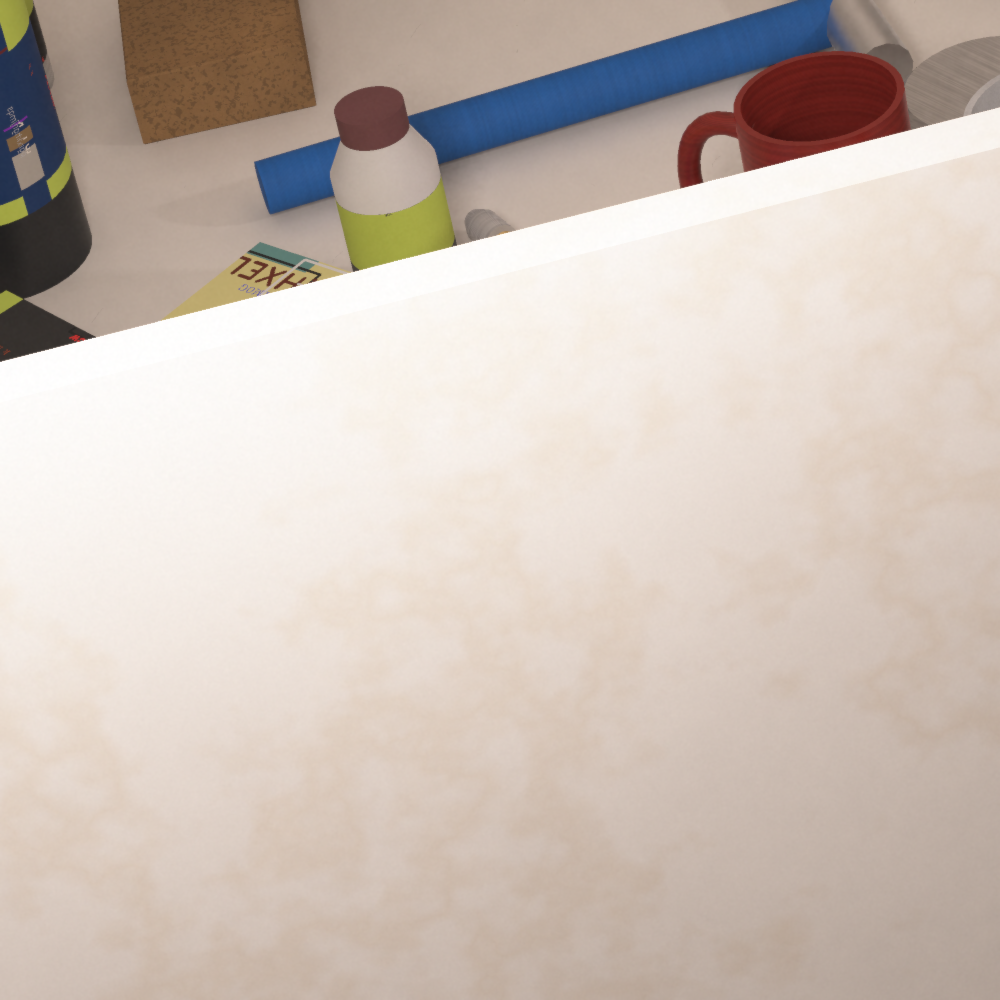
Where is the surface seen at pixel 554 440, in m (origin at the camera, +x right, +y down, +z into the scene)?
(0.016, -0.017, 1.262)

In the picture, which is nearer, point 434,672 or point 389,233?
point 434,672

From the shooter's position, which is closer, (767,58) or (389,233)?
(389,233)

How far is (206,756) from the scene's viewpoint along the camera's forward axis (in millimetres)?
1305

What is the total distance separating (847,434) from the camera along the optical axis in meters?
1.28

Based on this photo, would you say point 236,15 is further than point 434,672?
Yes

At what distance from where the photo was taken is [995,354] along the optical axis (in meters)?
1.27

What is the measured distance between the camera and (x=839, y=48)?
197.0 centimetres

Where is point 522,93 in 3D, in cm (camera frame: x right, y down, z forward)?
(1.0, -18.3, 197.1)

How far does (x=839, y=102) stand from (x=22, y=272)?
0.39 meters

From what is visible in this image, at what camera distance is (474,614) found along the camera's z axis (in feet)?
4.24

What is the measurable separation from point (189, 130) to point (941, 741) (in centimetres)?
78.5

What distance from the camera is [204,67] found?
6.639ft

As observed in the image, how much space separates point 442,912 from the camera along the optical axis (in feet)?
4.45

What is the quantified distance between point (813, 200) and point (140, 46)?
0.86m

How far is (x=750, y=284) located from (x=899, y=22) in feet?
2.59

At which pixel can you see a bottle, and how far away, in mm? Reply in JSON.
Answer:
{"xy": [386, 182], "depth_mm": 1842}

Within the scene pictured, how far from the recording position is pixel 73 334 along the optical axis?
188.1 cm
